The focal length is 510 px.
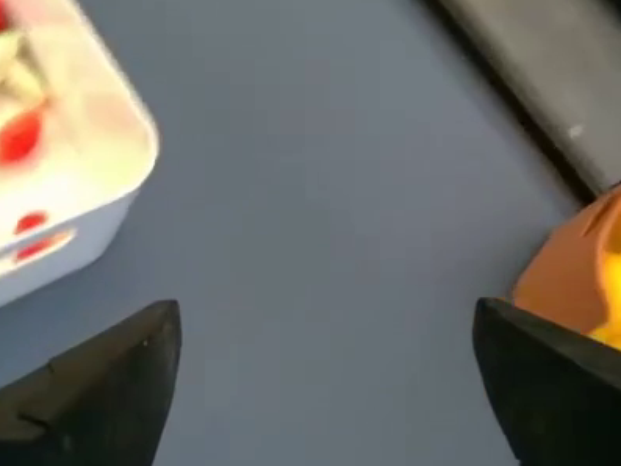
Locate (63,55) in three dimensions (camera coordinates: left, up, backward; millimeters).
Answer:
(107, 77, -213)

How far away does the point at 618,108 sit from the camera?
208.1 centimetres

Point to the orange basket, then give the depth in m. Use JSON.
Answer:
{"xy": [570, 290], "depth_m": 0.276}

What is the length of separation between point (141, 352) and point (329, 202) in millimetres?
236

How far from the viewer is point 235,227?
278mm

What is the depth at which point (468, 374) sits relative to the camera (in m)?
0.301

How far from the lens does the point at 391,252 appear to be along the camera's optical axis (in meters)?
0.314

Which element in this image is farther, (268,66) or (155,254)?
(268,66)

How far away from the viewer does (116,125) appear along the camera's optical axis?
20.1 centimetres

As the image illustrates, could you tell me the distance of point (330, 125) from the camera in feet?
1.099

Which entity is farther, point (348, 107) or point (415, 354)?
point (348, 107)

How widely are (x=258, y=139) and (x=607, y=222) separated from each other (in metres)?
0.199

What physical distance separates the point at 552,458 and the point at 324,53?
1.058 feet

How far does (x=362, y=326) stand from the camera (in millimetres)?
286

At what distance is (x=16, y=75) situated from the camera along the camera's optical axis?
23.8cm

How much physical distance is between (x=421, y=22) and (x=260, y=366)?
313 millimetres

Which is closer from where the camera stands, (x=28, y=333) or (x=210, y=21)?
(x=28, y=333)

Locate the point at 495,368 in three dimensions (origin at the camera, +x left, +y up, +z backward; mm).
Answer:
(-38, -28, -105)
